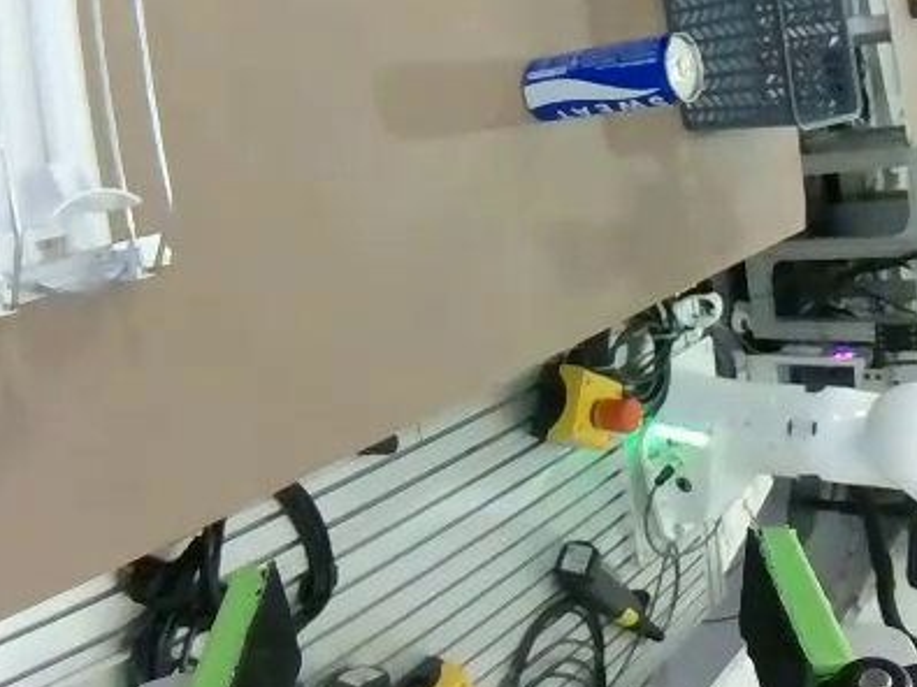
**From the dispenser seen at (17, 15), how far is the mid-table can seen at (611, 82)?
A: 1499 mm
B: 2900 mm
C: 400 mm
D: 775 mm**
C

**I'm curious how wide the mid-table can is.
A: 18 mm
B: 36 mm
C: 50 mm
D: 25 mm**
C

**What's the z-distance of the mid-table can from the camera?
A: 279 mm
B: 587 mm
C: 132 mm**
B

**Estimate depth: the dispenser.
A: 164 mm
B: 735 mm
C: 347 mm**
C

